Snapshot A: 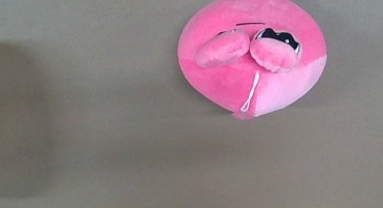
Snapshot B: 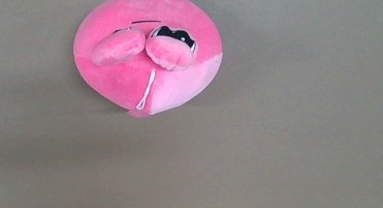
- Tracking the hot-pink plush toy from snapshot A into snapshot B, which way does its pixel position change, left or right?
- left
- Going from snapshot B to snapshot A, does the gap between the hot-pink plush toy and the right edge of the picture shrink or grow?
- shrink
